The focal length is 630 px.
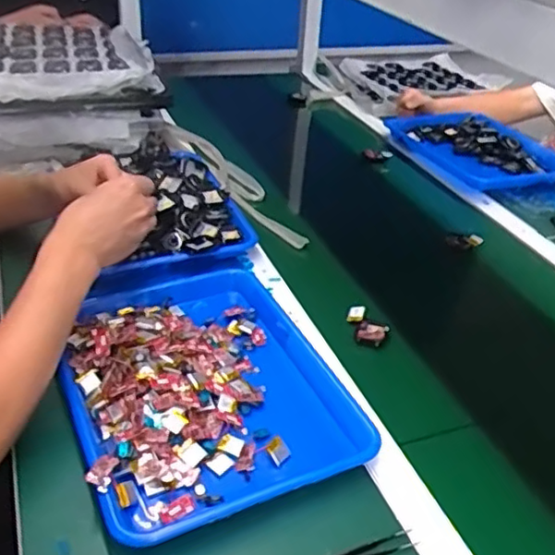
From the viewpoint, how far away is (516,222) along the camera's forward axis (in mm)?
1002

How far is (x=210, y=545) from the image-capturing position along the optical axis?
48.9cm

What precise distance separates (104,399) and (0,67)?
2.023 ft

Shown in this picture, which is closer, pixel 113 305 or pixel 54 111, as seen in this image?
pixel 113 305

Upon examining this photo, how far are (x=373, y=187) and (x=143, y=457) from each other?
2.514 feet

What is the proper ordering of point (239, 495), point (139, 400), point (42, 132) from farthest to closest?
point (42, 132)
point (139, 400)
point (239, 495)

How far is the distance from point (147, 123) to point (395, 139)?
0.482 meters

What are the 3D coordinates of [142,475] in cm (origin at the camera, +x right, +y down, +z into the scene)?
(-11.6, 17.0, 54.1)

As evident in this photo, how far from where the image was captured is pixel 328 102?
1367mm

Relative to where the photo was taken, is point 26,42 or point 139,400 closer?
point 139,400

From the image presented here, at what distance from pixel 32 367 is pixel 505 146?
3.068 feet

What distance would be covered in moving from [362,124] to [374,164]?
18.3 centimetres

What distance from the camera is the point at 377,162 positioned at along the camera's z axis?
3.779 ft

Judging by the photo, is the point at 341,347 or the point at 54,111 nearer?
the point at 341,347

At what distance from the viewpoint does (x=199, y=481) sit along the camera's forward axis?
0.545 m

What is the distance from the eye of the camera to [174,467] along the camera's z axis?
21.22 inches

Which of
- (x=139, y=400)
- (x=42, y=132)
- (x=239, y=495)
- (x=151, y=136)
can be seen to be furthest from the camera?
(x=151, y=136)

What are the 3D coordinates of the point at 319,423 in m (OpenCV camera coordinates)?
(0.040, 0.138, 0.591)

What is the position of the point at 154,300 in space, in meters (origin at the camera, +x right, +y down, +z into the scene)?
(-0.142, 0.027, 0.733)

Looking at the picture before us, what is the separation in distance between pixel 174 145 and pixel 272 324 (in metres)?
0.544

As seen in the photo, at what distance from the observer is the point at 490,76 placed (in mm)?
1453

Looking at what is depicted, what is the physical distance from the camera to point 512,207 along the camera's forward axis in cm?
102.9

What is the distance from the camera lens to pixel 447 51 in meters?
1.496
